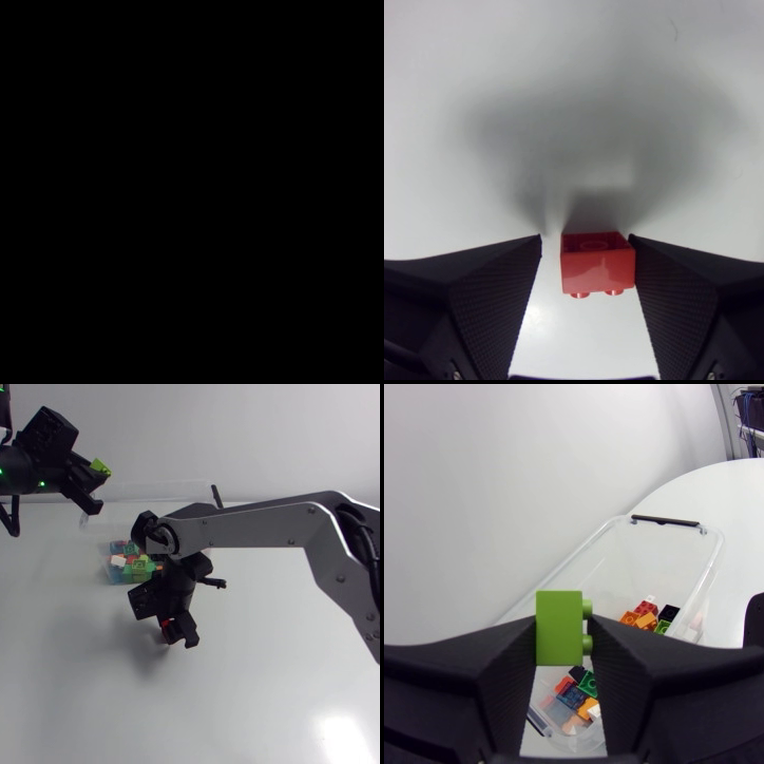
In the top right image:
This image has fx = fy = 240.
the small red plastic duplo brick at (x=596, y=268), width 3.4 centimeters
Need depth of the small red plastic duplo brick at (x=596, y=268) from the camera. 10.5 centimeters
